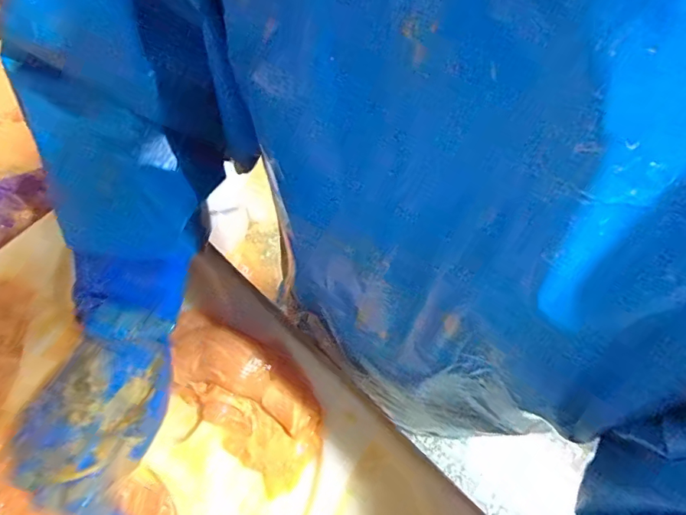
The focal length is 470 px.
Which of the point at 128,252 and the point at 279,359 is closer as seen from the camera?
the point at 128,252

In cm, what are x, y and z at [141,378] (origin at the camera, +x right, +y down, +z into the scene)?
(-13.4, 8.0, 30.3)

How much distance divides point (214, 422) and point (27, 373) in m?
0.169

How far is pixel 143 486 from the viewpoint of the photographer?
349 millimetres

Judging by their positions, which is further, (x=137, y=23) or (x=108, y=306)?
(x=108, y=306)

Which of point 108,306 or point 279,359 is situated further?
point 279,359

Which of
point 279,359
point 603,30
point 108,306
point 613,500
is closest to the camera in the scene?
point 603,30

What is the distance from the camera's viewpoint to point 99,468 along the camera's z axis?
0.915 feet

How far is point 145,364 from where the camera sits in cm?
30.8

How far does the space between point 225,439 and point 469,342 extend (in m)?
0.224

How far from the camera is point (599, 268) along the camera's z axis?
16.0 centimetres

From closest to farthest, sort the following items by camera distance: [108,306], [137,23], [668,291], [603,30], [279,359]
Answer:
[603,30]
[668,291]
[137,23]
[108,306]
[279,359]

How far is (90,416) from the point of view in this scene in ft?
0.922

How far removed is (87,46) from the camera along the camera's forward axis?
0.866ft

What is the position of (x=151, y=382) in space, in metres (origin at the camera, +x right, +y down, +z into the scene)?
(-0.129, 0.084, 0.308)

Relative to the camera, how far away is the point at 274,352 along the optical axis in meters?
0.375

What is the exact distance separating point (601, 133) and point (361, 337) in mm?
203

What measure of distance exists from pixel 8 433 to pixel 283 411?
224mm

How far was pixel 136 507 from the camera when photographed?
34.3 cm

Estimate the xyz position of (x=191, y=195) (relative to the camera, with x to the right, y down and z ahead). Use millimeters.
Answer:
(-105, -42, 318)

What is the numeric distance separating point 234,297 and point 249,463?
130 millimetres

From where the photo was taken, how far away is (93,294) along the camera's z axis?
301 millimetres

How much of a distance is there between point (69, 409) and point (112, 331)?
2.09 inches
